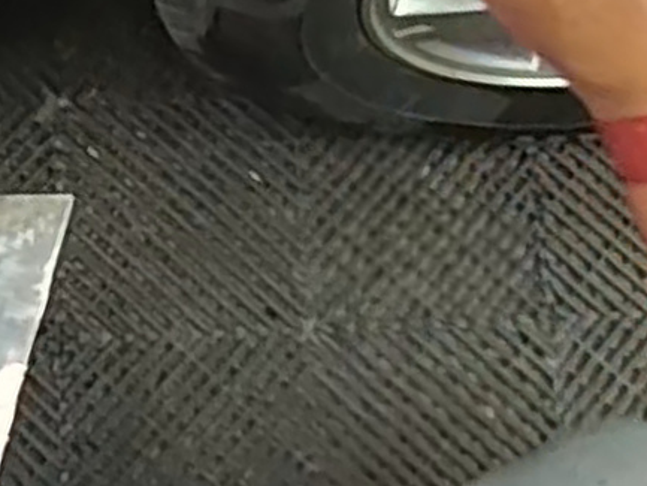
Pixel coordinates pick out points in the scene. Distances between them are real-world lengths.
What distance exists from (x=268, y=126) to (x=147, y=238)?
0.458ft

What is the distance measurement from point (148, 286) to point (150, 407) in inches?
3.90

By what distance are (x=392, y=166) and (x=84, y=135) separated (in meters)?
0.26

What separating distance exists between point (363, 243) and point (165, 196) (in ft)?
0.56

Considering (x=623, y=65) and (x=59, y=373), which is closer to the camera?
(x=623, y=65)

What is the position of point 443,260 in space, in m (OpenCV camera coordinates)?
(0.099, 0.015, 0.947)

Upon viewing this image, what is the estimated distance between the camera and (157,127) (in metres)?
0.94

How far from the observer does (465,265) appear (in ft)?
3.10

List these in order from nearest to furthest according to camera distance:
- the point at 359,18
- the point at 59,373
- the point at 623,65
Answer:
the point at 623,65 → the point at 359,18 → the point at 59,373

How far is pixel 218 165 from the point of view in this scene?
943 mm

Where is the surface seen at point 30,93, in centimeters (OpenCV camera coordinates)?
(-24.8, -12.7, 93.0)

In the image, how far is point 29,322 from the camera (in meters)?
0.48

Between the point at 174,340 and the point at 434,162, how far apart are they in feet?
0.87

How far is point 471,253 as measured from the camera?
0.95 meters

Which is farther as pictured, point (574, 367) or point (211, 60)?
point (574, 367)

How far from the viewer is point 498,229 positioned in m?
0.95

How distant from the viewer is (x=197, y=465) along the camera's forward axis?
894 millimetres

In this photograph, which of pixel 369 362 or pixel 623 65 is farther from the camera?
pixel 369 362

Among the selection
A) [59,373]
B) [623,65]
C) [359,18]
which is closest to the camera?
[623,65]

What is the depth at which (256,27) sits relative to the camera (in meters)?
0.66

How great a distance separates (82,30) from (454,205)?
0.36 m

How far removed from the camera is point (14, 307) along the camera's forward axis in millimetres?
480

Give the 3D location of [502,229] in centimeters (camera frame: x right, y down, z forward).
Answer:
(14.8, -1.1, 95.0)
